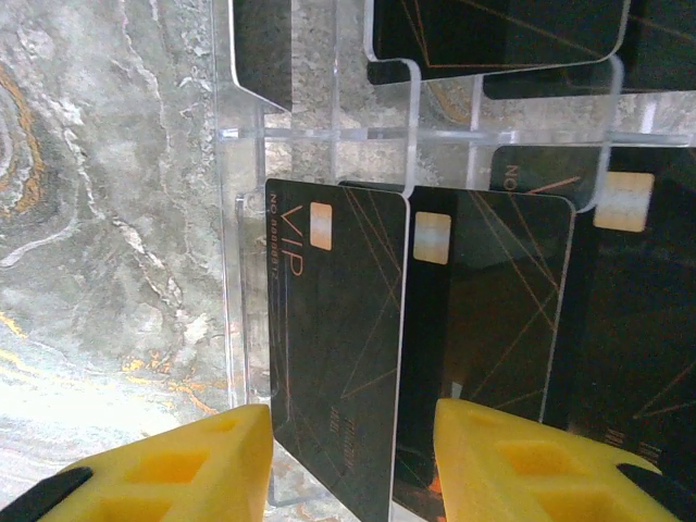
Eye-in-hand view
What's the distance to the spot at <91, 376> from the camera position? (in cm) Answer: ~11.9 centimeters.
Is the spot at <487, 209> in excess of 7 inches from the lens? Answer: No.
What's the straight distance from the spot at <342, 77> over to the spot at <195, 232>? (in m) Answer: ~0.062 meters.
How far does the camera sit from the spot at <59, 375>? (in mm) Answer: ~115 millimeters.
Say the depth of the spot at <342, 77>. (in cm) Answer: ~12.5 centimeters.
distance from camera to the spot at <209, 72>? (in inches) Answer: ~4.4 inches.
